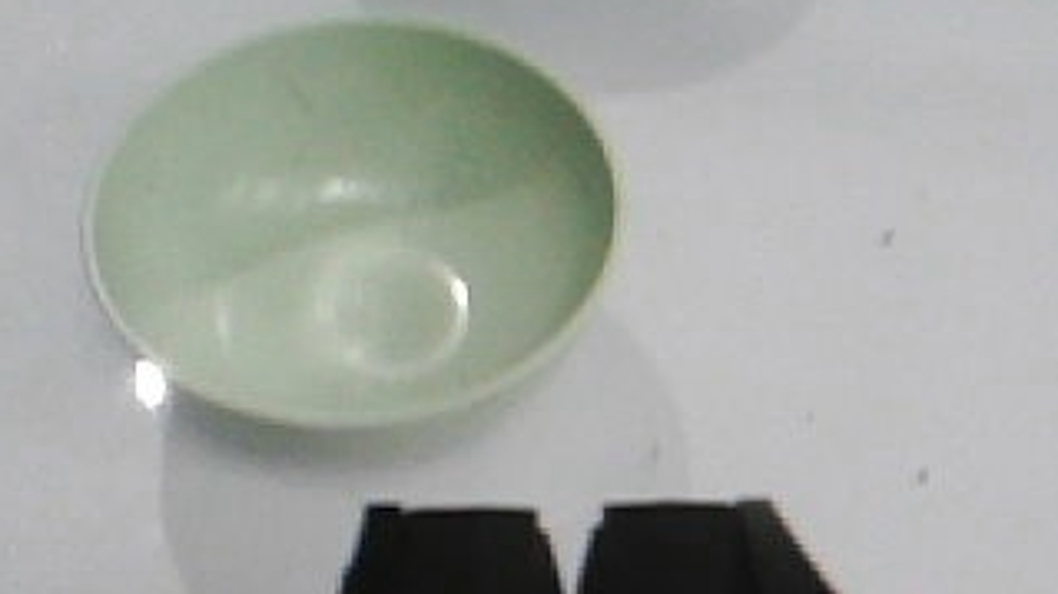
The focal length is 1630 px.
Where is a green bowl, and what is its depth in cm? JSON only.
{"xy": [356, 223], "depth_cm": 48.1}
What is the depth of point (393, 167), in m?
0.49
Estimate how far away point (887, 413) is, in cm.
44.3
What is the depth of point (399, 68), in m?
0.47
